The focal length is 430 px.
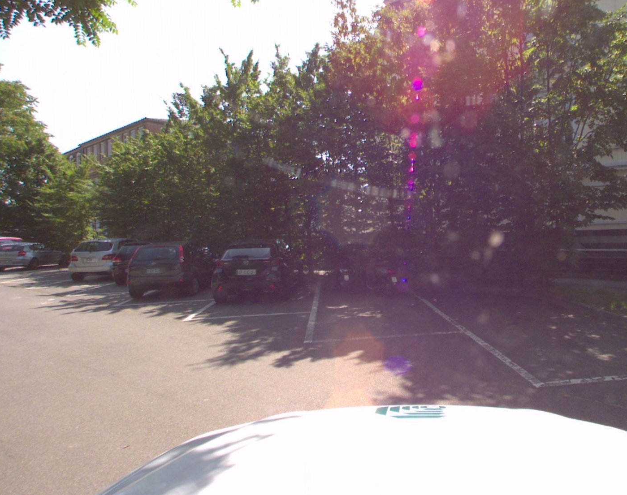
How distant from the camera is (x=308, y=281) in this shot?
47.6 feet

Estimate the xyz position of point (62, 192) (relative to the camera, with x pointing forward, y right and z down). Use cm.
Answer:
(2858, -1391, -314)

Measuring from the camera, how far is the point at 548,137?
8653 millimetres

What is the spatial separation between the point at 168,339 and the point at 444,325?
172 inches

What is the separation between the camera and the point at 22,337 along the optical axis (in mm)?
8664

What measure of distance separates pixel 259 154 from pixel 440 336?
11145 millimetres

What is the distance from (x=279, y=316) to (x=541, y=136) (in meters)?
6.83

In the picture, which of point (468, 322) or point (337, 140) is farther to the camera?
point (337, 140)

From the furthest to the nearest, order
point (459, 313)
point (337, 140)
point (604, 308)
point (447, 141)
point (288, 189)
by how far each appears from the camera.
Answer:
point (288, 189), point (447, 141), point (337, 140), point (459, 313), point (604, 308)

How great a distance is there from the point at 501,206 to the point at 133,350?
23.8 feet

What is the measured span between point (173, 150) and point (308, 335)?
15.2m

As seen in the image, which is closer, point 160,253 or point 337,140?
point 337,140

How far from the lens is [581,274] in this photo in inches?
463

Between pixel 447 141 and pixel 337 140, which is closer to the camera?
pixel 337 140

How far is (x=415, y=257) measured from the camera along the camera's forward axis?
468 inches

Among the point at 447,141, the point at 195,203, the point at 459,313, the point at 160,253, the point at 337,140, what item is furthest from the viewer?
the point at 195,203

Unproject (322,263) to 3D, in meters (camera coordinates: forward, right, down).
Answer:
(14.52, 0.41, 0.52)

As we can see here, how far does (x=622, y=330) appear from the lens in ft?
18.5

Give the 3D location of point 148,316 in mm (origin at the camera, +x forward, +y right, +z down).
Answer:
(9835, -3216, 1389)

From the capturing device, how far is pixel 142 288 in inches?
488

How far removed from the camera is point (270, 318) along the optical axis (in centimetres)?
856

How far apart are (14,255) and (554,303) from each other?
87.5 feet

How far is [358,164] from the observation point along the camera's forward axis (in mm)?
11248
